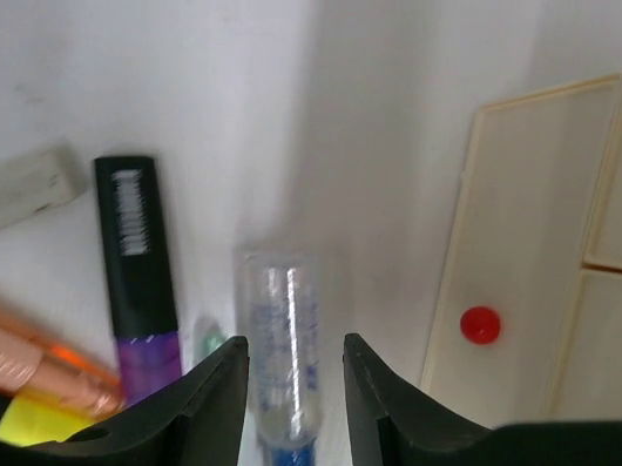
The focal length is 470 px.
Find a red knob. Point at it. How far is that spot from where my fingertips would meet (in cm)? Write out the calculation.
Where the fingertips would meet: pixel (295, 345), depth ≈ 14.9 cm
Red knob: pixel (480, 322), depth ≈ 22.3 cm
Ahead = object depth - fingertip depth = 22.3 - 14.9 = 7.4 cm
Right of the fingertips ≈ 8.6 cm
Down from the fingertips ≈ -0.1 cm
Distance = sqrt(ahead^2 + right^2 + down^2) = sqrt(7.4^2 + 8.6^2 + (-0.1)^2) = 11.3 cm
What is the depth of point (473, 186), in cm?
24.7
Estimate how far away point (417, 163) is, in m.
0.241
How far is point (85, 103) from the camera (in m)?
0.179
